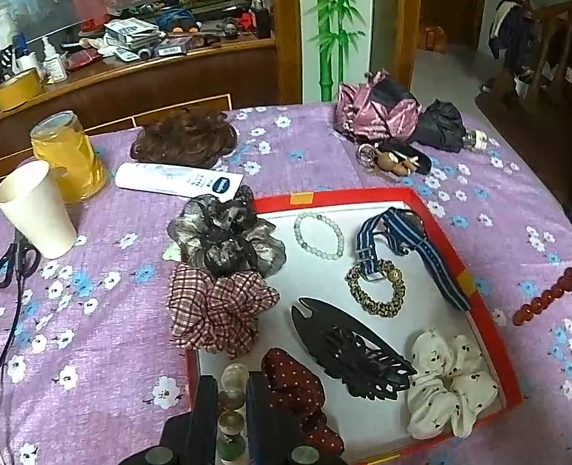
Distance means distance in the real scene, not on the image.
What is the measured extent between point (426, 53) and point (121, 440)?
165.79 inches

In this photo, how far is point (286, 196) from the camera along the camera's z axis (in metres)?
0.370

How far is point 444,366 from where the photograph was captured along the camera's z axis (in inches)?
9.54

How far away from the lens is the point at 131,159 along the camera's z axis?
0.477 metres

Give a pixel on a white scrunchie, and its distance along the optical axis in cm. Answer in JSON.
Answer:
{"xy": [451, 386], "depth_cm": 23.1}

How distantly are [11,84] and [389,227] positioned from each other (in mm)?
719

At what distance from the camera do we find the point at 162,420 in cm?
23.3

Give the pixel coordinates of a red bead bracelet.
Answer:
(549, 295)

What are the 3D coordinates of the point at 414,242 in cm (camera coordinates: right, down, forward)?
(13.4, 0.6, 35.2)

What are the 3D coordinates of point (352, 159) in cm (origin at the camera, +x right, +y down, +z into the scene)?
(9.4, -10.2, 48.1)

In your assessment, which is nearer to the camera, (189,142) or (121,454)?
(121,454)

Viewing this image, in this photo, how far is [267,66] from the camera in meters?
0.670

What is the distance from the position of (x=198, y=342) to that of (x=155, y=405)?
0.067 metres

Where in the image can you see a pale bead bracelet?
[319, 236]

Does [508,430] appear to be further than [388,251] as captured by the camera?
No

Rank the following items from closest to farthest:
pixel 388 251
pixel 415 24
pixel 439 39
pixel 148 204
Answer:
pixel 388 251 < pixel 148 204 < pixel 415 24 < pixel 439 39

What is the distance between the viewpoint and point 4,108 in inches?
20.58

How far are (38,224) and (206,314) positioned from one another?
228 millimetres

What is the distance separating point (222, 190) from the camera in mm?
417

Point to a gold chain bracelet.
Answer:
(377,288)

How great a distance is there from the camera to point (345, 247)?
35.6 centimetres

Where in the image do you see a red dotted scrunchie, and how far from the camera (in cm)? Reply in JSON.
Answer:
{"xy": [302, 400], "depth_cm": 22.4}

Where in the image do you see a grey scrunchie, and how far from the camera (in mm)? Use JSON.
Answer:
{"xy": [228, 233], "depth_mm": 299}
